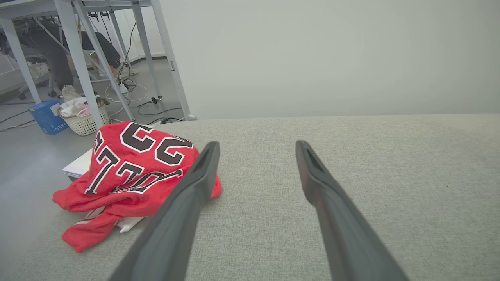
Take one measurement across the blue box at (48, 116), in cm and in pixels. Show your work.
True size ≈ 21.9 cm
Opposite edges: (42, 102), (56, 133)
Apparent size = √((56 − 42)² + (133 − 102)²) = 34 px
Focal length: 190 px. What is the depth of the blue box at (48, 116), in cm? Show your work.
Depth = focal length × true size ÷ apparent size = 190 × 21.9 ÷ 34 = 122.4 cm
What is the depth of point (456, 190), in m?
0.25
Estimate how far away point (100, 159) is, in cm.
23.9
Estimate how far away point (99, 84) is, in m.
2.14
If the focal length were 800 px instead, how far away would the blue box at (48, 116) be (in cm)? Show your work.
Depth = focal length × true size ÷ apparent size = 800 × 21.9 ÷ 34 = 515.3 cm
